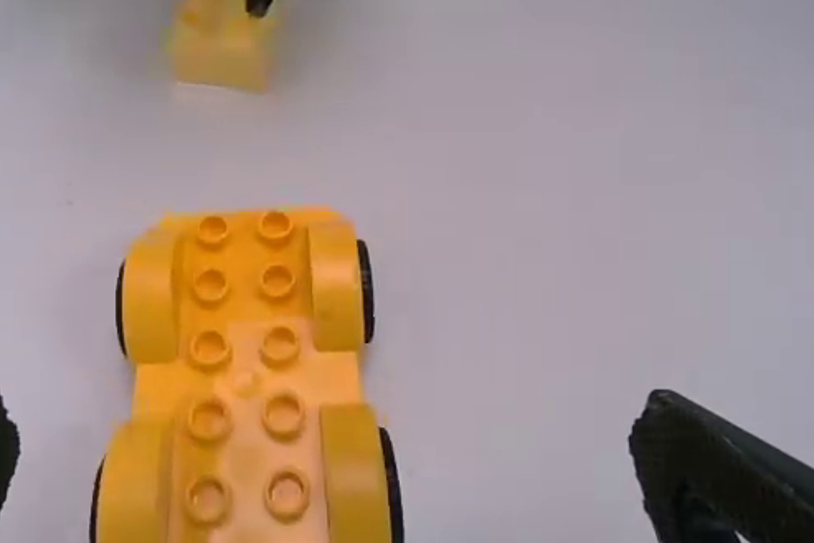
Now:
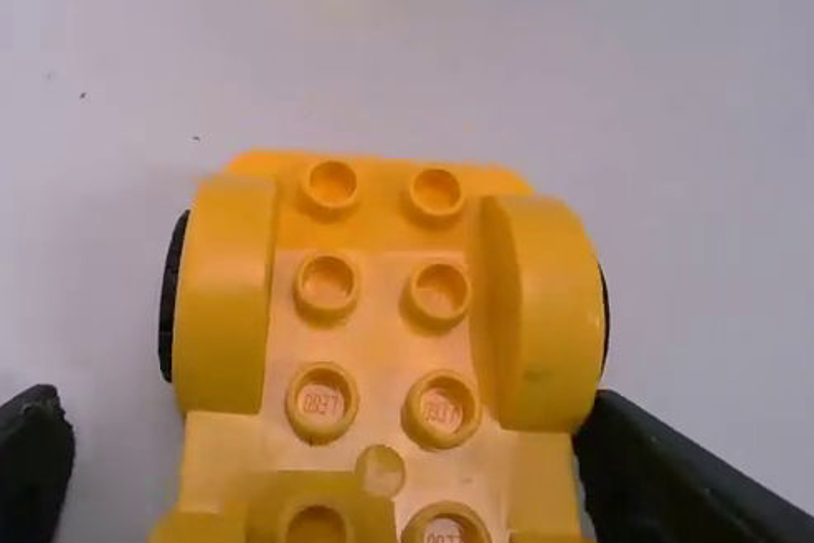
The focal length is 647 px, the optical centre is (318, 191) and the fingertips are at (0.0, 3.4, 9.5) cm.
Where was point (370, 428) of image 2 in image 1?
[238, 360]
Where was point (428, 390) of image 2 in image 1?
[271, 335]
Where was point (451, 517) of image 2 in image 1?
[286, 400]
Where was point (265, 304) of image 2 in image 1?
[173, 301]
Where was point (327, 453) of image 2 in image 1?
[214, 376]
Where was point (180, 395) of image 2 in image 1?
[132, 359]
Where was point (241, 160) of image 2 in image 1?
[162, 222]
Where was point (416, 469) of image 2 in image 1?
[265, 378]
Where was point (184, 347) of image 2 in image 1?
[129, 332]
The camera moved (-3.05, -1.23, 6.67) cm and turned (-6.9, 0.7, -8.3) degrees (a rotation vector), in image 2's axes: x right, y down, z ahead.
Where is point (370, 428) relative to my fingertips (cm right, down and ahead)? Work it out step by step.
Match in image 1: (238, 360)
Lens distortion: small
Without the rotation = (238, 360) rotated by (6.9, -0.7, 8.3) degrees = (214, 266)
Parallax in y = 266 - 428 = -162 px
Pixels from centre = 266 - 191 = 75 px
Depth = (focal length * move down - pixels from centre * move ahead) / parallax = (647 * (-1.23) - 75 * 6.67) / (-162) = (-795.81 - 500.25) / (-162) = -1296.06 / (-162) = 8.0 cm
Right of the camera = (x - centre x) * depth / focal length = (370 - 318) * 8.0 / 647 = 0.6 cm
Down from the camera = (y - centre y) * depth / focal length = (428 - 191) * 8.0 / 647 = 2.9 cm
Offset = (right, down, depth) - fingertips = (0.6, 2.9, 8.0) - (0.0, 3.4, 9.5) = (0.6, -0.5, -1.5) cm
Is that point where the fingertips would close? maybe
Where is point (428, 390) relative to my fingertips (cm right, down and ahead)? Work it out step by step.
Match in image 1: (271, 335)
Lens distortion: small
Without the rotation = (271, 335) rotated by (6.9, -0.7, 8.3) degrees = (250, 247)
Parallax in x = 250 - 428 = -178 px
Pixels from centre = 250 - 318 = -68 px
Depth = (focal length * move right - pixels from centre * move ahead) / parallax = (647 * (-3.05) - (-68) * 6.67) / (-178) = (-1973.35 - (-453.56)) / (-178) = -1519.79 / (-178) = 8.5 cm
Right of the camera = (x - centre x) * depth / focal length = (428 - 318) * 8.5 / 647 = 1.4 cm
Down from the camera = (y - centre y) * depth / focal length = (390 - 191) * 8.5 / 647 = 2.6 cm
Offset = (right, down, depth) - fingertips = (1.4, 2.6, 8.5) - (0.0, 3.4, 9.5) = (1.4, -0.8, -1.0) cm
Is that point where the fingertips would close? maybe
